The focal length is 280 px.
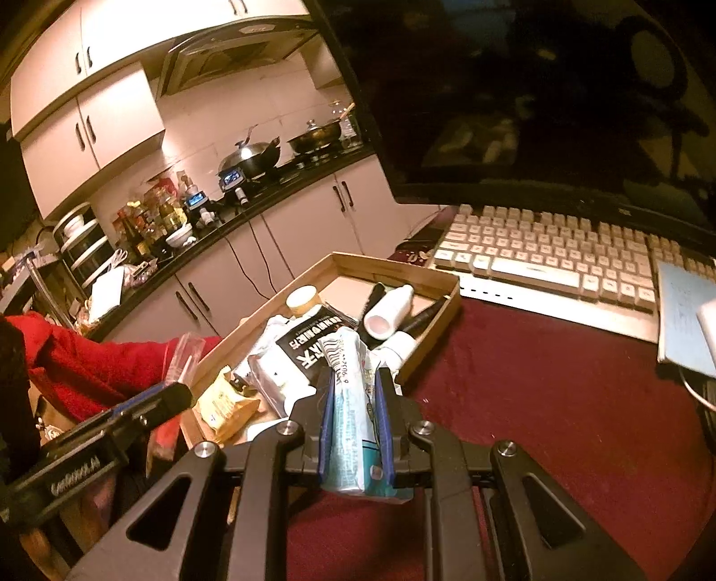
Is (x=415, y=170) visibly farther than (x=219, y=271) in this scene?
No

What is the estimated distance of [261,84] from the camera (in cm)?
117.0

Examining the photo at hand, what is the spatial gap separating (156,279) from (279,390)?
2.575 feet

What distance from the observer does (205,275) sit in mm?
845

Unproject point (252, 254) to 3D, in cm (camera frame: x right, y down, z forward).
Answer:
(-37.7, -17.3, 95.4)

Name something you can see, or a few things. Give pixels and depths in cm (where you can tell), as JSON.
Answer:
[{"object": "dark red table", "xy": [560, 402], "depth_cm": 16.5}, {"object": "black sachet", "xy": [313, 347]}]

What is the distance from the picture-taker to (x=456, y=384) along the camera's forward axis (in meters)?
0.219

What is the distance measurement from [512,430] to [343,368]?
154 millimetres

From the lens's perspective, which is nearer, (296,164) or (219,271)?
(219,271)

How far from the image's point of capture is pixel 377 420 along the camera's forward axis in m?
0.096

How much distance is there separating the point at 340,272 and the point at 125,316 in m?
0.777

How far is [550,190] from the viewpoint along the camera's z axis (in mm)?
262

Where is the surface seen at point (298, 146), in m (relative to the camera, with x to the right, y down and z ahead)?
(-0.295, -0.806, 1.252)

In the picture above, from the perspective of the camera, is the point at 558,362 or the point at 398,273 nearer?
the point at 558,362

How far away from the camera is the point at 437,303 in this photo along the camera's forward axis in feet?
0.925

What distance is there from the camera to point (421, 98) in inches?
10.96

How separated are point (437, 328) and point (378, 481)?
7.24 inches

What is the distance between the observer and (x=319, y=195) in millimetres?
1094
